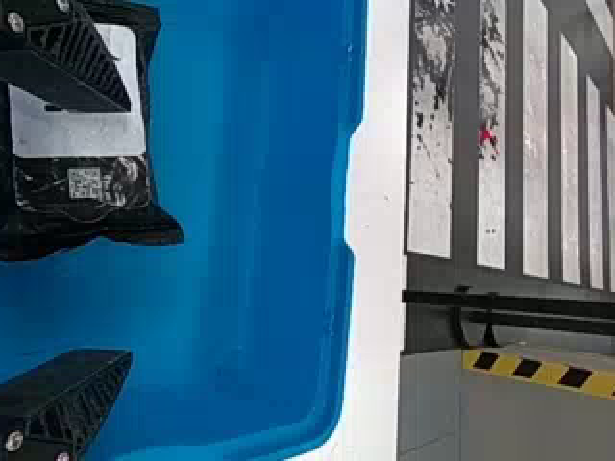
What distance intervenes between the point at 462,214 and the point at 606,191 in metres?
3.41

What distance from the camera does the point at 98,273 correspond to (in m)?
0.22

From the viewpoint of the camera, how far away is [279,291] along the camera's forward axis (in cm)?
27.9

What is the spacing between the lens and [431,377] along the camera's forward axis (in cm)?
193.7

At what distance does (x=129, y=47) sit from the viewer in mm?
205

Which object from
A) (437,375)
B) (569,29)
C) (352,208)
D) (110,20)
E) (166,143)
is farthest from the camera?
(569,29)

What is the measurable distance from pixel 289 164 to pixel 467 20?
8.493ft

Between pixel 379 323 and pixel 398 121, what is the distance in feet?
0.70

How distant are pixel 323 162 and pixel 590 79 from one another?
17.206ft

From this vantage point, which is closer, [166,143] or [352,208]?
[166,143]

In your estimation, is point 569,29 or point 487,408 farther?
point 569,29

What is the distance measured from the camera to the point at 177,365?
25.4cm

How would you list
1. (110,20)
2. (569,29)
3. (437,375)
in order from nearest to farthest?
1. (110,20)
2. (437,375)
3. (569,29)

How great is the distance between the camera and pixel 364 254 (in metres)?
0.40

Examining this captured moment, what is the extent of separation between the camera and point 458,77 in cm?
229.0

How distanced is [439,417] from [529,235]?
157.6cm

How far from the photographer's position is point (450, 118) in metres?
2.20

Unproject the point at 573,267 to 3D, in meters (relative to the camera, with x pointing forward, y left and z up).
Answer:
(3.663, -2.256, -0.319)

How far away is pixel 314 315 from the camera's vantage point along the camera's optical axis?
26.2 centimetres

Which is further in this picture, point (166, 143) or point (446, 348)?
point (446, 348)

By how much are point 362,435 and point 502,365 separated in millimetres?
1920

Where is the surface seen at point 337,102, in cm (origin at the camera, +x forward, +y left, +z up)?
(28.1, -2.0, 8.6)

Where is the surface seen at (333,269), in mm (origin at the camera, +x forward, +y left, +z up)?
(264, -16, -25)
